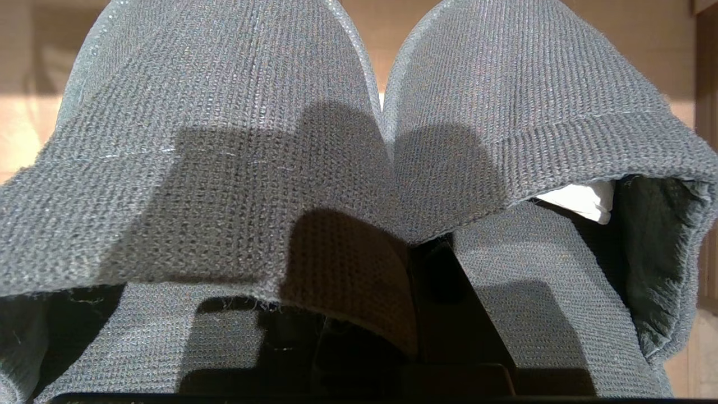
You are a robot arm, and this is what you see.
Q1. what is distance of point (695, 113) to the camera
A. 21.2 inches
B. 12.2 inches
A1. A. 21.2 inches

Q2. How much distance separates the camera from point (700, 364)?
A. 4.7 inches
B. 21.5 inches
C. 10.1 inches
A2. B. 21.5 inches

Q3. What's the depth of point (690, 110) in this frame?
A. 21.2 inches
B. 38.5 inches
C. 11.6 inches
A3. A. 21.2 inches

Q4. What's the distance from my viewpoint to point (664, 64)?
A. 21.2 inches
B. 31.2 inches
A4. A. 21.2 inches

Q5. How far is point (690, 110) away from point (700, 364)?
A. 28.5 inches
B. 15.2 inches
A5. B. 15.2 inches

